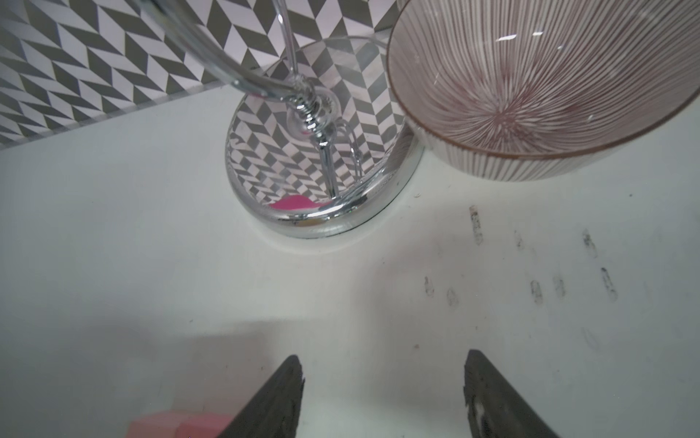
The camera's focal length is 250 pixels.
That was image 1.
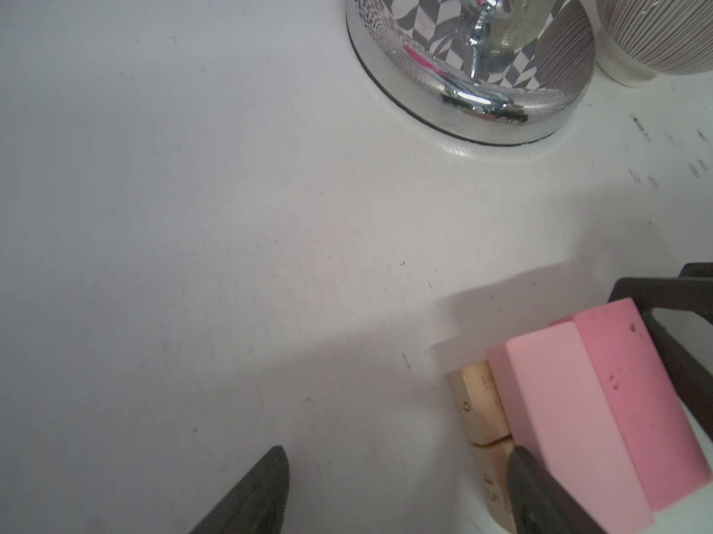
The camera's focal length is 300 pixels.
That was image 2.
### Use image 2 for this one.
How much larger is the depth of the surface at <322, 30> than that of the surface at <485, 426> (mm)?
89

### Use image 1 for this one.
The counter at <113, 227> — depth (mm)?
217

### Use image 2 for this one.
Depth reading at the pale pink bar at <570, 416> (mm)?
84

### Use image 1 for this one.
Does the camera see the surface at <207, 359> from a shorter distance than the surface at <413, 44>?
No

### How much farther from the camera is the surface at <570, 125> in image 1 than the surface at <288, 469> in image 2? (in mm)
38

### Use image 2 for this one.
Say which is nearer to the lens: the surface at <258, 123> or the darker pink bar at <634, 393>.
darker pink bar at <634, 393>

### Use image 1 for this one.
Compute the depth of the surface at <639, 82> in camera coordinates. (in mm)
107

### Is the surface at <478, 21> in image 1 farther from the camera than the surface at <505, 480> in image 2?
Yes

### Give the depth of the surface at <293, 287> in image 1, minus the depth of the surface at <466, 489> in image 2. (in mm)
56

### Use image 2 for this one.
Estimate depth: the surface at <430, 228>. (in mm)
139

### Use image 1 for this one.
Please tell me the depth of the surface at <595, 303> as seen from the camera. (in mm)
114

